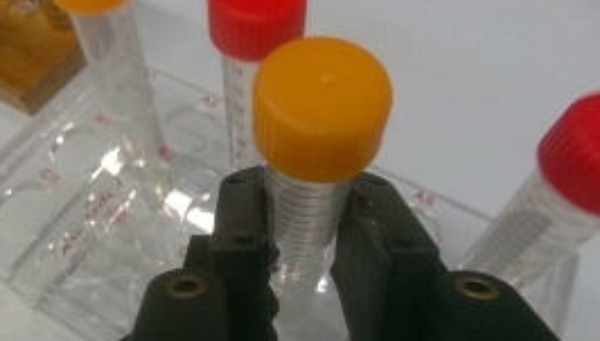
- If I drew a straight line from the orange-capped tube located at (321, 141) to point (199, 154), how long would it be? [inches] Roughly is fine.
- Around 4 inches, point to point.
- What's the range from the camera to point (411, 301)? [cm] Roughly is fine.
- About 8 centimetres.
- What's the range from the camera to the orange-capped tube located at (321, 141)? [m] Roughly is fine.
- 0.06 metres from the camera.
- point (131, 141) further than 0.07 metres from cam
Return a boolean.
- true
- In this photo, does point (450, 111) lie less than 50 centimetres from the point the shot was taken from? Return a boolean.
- true
